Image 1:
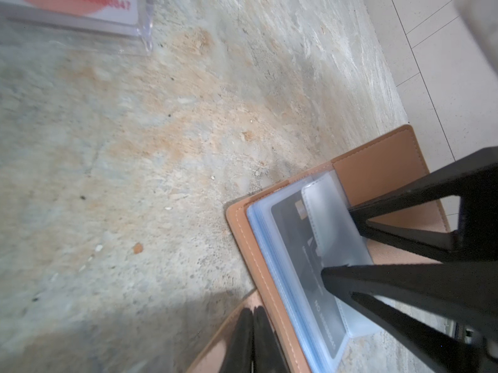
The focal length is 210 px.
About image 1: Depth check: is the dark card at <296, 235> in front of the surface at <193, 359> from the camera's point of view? no
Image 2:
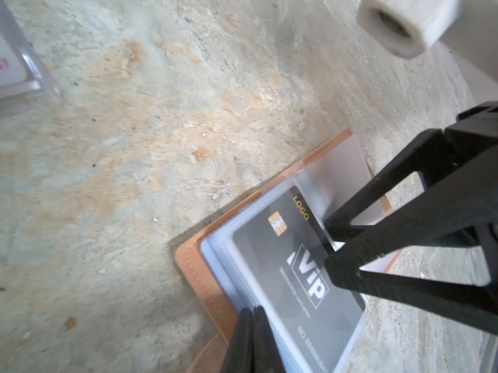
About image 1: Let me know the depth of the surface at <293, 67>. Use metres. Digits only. 0.200
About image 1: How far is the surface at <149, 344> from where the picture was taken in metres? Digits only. 0.069
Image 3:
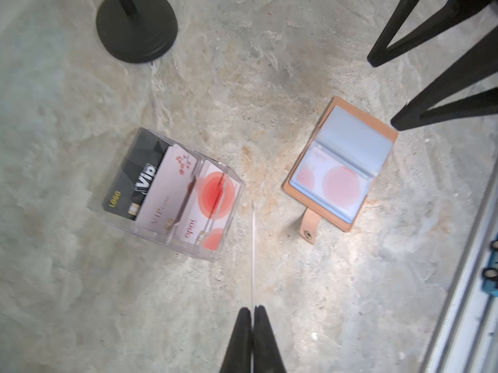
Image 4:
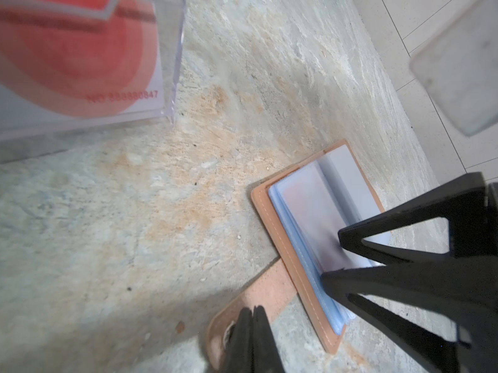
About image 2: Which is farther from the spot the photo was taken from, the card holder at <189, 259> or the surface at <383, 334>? surface at <383, 334>
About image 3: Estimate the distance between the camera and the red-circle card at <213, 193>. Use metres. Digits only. 0.243
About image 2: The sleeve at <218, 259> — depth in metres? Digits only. 0.097
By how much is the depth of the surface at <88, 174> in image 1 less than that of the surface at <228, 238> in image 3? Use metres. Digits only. 0.190
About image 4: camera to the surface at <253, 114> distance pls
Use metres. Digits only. 0.150
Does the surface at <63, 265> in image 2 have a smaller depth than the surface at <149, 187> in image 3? yes
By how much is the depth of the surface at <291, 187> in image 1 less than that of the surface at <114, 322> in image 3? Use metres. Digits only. 0.105
